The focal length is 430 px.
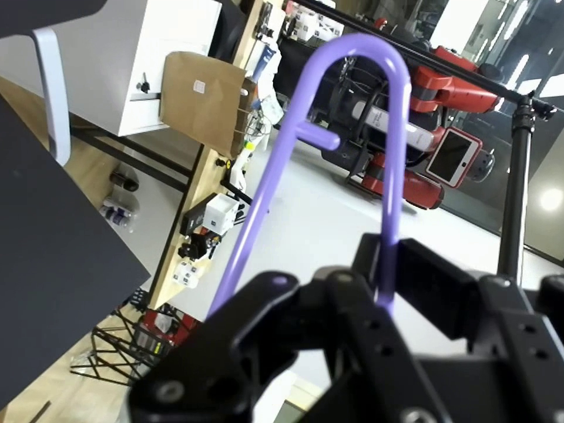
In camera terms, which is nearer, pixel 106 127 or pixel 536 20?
pixel 106 127

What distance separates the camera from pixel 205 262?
2128mm

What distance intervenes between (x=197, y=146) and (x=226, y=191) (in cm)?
39.1

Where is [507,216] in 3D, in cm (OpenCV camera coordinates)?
(24.9, 0.5, 46.0)

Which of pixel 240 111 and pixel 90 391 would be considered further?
pixel 90 391

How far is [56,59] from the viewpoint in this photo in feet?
2.767

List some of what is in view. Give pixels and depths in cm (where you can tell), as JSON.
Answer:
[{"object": "brown cardboard box", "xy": [197, 99], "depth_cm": 139.8}, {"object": "short peg", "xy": [319, 136]}, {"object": "tablet-like screen", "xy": [454, 155], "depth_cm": 214.1}, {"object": "purple plastic clothes hanger", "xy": [395, 158]}]

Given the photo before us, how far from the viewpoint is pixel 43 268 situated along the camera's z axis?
847 millimetres

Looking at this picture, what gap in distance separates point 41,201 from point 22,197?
0.110 ft

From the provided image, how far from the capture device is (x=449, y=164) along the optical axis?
216.3 centimetres

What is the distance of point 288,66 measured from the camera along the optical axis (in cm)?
185.9

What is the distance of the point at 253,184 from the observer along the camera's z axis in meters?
2.338

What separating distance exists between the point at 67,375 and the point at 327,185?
2.258 meters

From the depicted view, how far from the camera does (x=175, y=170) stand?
2.073 meters

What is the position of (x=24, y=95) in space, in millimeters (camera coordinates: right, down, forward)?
(-925, -420, 1631)

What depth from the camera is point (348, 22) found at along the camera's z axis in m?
0.783

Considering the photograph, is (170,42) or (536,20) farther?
(536,20)

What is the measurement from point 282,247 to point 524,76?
351.4 cm
